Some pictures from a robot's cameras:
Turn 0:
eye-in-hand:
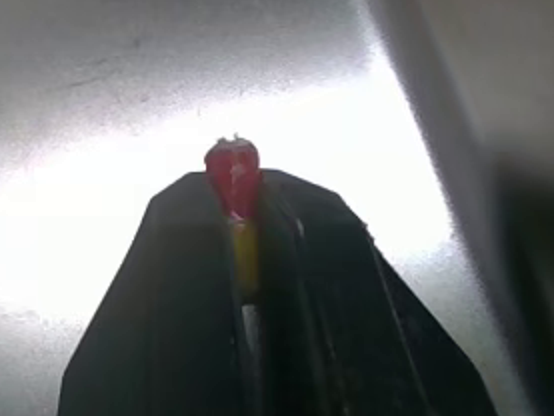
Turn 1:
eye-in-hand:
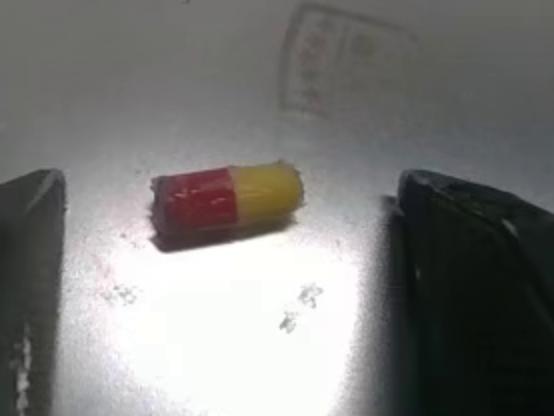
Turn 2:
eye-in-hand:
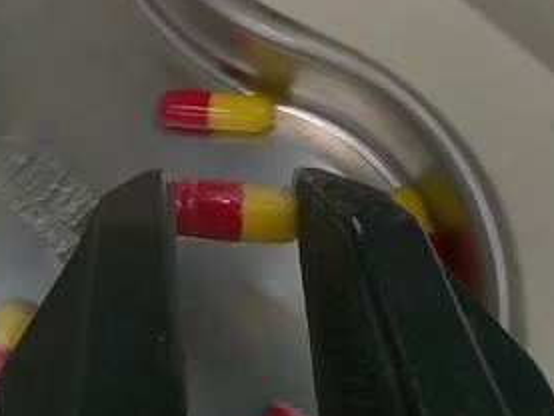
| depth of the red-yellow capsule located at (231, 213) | 10 cm |
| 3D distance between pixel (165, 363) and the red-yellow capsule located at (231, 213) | 4 cm |
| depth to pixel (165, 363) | 6 cm |
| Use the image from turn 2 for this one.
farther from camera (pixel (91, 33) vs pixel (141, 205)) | Pixel (91, 33) |
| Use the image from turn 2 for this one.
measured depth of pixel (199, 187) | 10 cm |
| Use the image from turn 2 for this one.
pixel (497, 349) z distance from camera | 7 cm |
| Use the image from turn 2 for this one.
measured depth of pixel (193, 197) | 10 cm |
